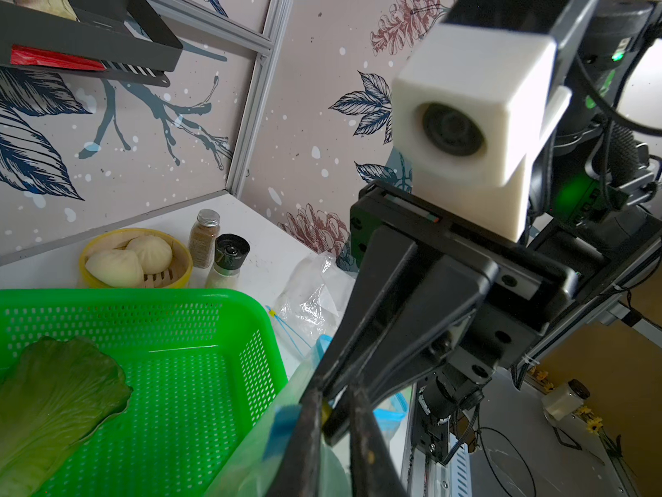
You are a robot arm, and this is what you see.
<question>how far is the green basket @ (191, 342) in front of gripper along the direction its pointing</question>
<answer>28.2cm</answer>
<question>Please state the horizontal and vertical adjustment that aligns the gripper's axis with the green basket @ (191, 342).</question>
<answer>left by 23.4cm and down by 26.0cm</answer>
